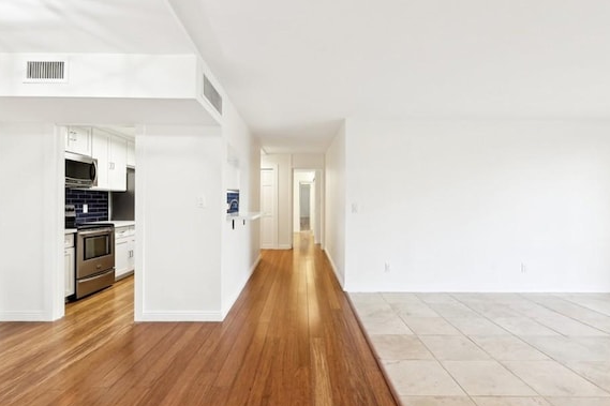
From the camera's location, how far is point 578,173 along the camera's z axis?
13.8ft

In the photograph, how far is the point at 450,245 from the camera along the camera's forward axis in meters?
4.22

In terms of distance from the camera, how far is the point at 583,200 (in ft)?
13.8

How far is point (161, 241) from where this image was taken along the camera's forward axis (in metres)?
3.12

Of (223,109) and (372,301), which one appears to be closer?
(223,109)

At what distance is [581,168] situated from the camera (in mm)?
4214

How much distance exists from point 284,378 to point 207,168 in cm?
211

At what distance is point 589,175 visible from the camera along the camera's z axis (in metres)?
4.21

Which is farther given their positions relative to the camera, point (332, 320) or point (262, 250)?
point (262, 250)

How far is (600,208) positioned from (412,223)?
8.90ft

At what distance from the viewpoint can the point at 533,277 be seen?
422 cm

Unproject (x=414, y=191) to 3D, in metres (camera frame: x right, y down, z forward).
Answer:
(1.56, -0.17, 4.22)

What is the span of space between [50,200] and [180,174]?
4.64 ft

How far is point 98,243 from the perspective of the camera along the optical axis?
13.0 ft

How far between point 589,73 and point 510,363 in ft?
8.88

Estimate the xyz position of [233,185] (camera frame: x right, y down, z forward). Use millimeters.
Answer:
(-967, -231, 3980)

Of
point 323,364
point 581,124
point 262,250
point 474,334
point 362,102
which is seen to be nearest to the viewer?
point 323,364

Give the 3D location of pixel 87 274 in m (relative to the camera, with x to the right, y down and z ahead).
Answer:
(-2.81, 0.93, 3.82)

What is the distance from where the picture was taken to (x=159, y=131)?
3099 millimetres

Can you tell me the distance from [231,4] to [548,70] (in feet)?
9.16

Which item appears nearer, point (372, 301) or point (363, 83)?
point (363, 83)

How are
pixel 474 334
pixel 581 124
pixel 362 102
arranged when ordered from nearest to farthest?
pixel 474 334 < pixel 362 102 < pixel 581 124

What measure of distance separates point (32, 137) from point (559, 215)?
21.9ft
